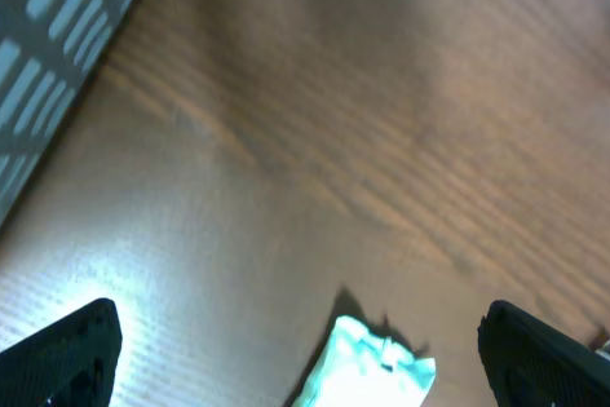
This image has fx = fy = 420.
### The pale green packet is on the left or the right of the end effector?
right

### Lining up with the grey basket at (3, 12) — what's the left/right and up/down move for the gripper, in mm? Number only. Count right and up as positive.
(-75, +63)

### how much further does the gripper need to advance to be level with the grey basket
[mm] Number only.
43

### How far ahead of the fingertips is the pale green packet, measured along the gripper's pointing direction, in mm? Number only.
113

